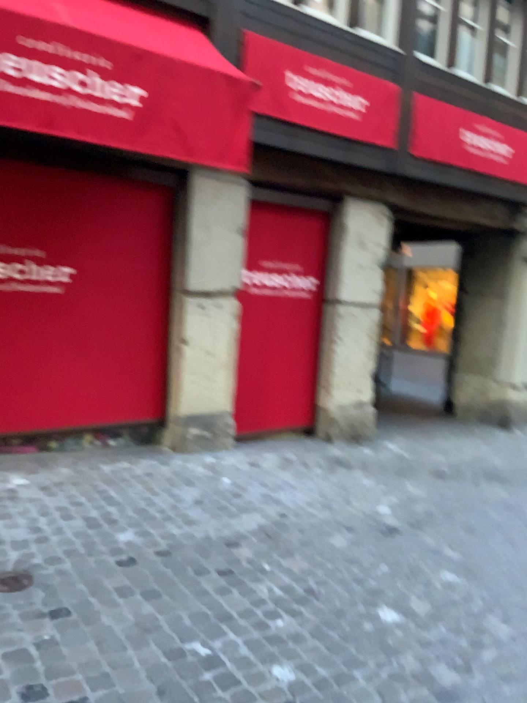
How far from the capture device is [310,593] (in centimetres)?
268

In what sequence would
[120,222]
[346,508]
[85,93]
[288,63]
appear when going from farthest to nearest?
[288,63] → [120,222] → [346,508] → [85,93]

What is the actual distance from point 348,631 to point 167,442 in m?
2.48

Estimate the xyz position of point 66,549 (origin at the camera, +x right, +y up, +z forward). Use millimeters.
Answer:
(-941, -983, 2820)

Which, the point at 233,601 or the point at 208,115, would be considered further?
the point at 208,115

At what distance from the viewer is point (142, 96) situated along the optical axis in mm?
3316

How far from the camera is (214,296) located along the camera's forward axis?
4.73 metres

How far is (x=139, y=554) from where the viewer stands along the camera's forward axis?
2.85m

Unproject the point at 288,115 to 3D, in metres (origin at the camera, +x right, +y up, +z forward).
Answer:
(0.21, 1.82, 4.70)

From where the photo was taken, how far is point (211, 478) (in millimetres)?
4102

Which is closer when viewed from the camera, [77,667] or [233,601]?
[77,667]

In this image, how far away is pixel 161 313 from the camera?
15.1ft

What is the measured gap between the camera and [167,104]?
11.2 ft

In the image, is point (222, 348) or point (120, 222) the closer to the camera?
point (120, 222)

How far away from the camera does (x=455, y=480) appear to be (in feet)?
15.7

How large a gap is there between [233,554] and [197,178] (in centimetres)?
280

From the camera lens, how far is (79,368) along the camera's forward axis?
4.30 m

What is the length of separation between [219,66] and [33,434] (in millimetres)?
2816

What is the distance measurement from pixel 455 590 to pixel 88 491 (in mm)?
2142

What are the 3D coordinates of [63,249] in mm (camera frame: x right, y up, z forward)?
(-1394, 656, 4121)

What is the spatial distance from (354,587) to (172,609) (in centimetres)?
89

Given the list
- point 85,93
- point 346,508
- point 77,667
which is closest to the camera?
point 77,667

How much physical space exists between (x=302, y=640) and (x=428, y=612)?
2.23 feet
